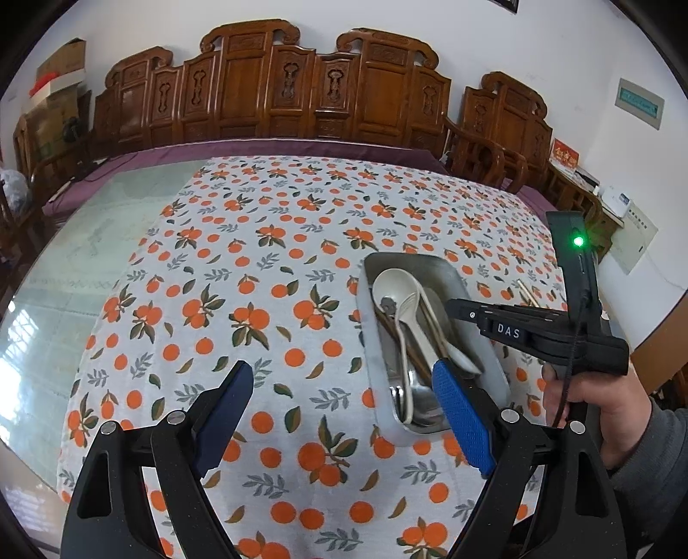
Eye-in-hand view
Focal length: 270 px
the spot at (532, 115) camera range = 103.1 centimeters
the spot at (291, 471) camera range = 18.6 centimeters
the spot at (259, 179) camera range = 52.5 centimeters
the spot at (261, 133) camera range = 108.8 centimeters
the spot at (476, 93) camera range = 100.8 centimeters
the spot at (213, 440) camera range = 7.4 centimeters
